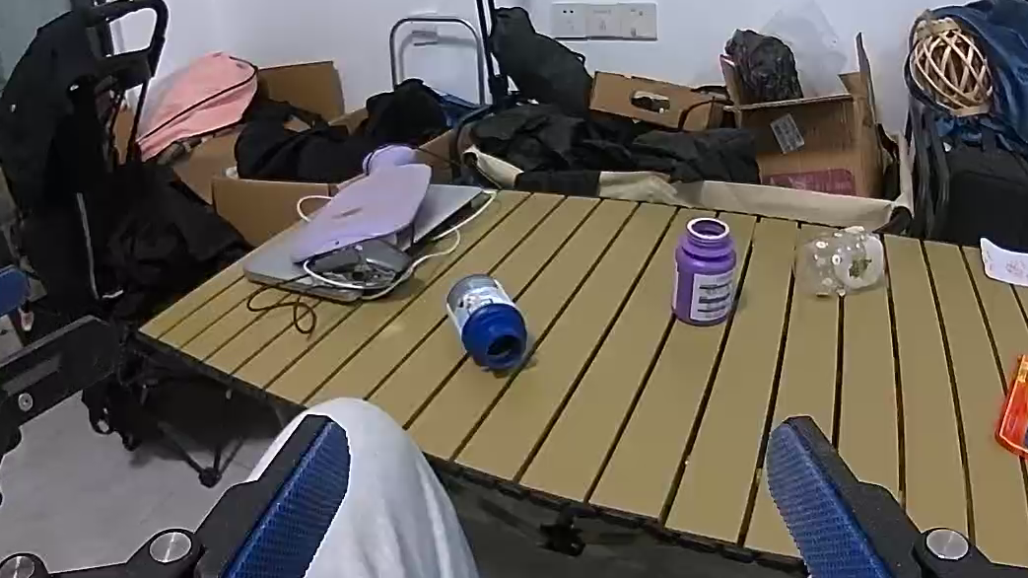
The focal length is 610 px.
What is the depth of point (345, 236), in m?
0.72
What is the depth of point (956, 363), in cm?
49.6
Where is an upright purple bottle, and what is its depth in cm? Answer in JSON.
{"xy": [704, 272], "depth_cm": 57.2}
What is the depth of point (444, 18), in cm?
141.8
